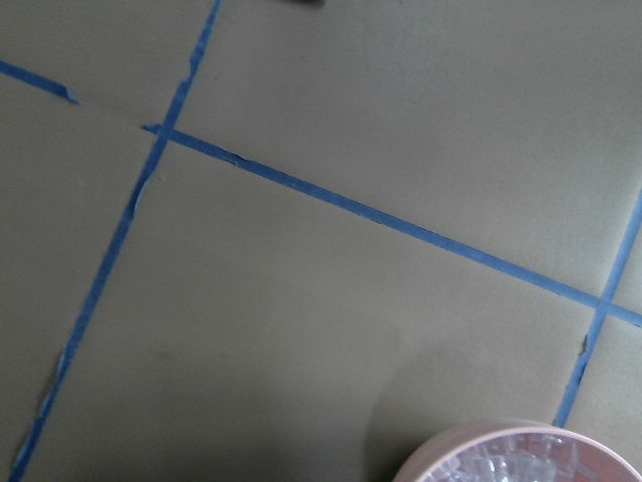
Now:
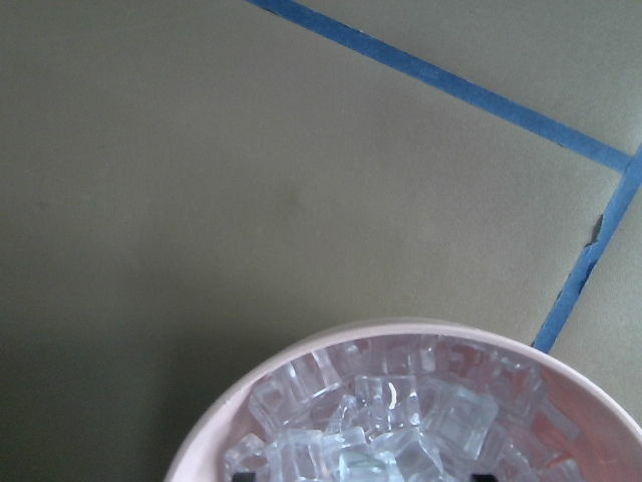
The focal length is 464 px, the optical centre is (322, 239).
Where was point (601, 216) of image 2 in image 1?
[586, 336]
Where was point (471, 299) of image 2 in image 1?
[514, 395]
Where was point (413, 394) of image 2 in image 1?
[502, 465]
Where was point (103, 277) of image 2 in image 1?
[267, 403]
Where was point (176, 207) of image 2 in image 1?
[318, 350]
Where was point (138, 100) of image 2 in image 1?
[290, 280]
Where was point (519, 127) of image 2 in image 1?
[532, 284]
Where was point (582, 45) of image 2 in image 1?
[564, 234]
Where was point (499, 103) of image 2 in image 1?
[519, 271]
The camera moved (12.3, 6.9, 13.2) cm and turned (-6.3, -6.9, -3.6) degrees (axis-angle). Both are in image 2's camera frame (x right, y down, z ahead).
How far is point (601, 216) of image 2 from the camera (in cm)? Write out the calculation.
Same point in image 1: (586, 336)
Lens distortion: small
Corrected for the turn = (586, 336) rotated by (6.3, 6.9, 3.6) degrees = (654, 308)
Parallax in y = 308 - 216 = 92 px
Pixels from centre = 308 - 239 = 69 px
Depth = (focal length * move down - pixels from centre * move ahead) / parallax = (464 * 6.9 - 69 * 13.2) / 92 = (3201.6 - 910.8) / 92 = 2290.8 / 92 = 24.9 cm
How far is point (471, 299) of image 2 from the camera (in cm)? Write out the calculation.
Same point in image 1: (514, 395)
Lens distortion: small
Corrected for the turn = (514, 395) rotated by (6.3, 6.9, 3.6) degrees = (566, 361)
Parallax in x = 566 - 471 = 95 px
Pixels from centre = 566 - 322 = 244 px
Depth = (focal length * move right - pixels from centre * move ahead) / parallax = (464 * 12.3 - 244 * 13.2) / 95 = (5707.2 - 3220.8) / 95 = 2486.4 / 95 = 26.2 cm
